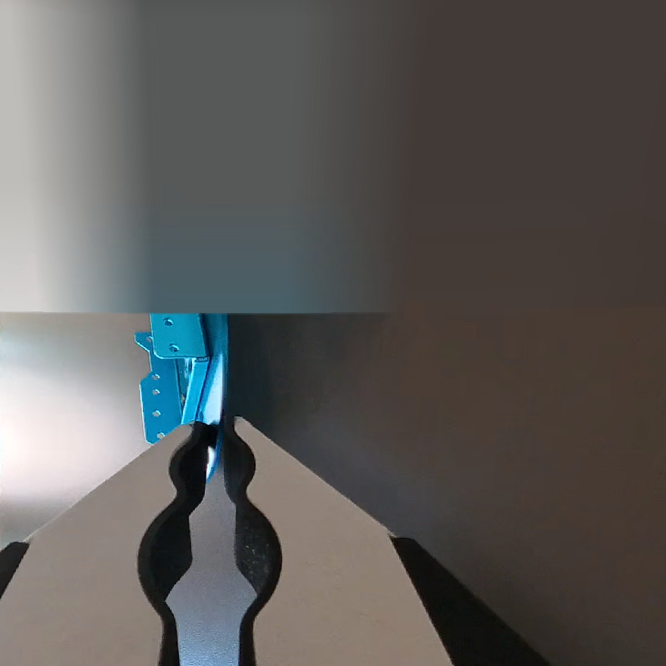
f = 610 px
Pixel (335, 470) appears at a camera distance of 132 millimeters.
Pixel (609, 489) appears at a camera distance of 87 millimeters.
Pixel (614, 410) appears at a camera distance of 90 millimeters.
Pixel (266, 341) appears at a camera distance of 166 millimeters.
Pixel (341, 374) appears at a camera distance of 137 millimeters.
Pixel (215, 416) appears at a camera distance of 138 millimeters.
